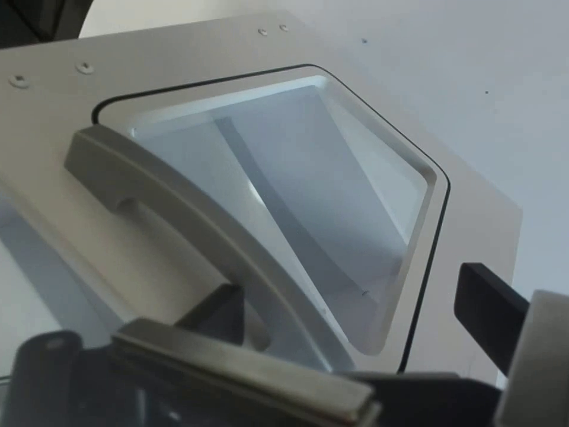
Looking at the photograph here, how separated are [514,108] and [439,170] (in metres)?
0.151

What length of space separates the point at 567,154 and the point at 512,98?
0.063 m

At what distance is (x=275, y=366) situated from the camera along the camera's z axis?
0.274 ft

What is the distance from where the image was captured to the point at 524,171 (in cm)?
39.1

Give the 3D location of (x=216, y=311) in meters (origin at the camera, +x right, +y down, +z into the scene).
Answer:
(-0.019, 0.027, 0.118)

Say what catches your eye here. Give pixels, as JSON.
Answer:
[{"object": "oven-style cupboard door", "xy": [186, 65]}]

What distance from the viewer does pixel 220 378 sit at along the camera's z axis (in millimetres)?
90

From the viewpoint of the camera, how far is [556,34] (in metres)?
0.343

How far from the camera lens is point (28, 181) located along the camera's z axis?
5.69 inches

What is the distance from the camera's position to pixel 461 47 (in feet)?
1.231

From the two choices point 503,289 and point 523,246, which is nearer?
point 503,289

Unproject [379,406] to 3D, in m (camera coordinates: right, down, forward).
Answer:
(0.015, 0.031, 0.070)

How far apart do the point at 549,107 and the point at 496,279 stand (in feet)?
0.910

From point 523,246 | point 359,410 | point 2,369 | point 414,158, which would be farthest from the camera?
point 523,246

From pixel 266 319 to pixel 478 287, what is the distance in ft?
0.244

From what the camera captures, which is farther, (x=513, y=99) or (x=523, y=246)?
(x=523, y=246)

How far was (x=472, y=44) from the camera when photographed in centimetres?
37.1

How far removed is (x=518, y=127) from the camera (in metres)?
0.380
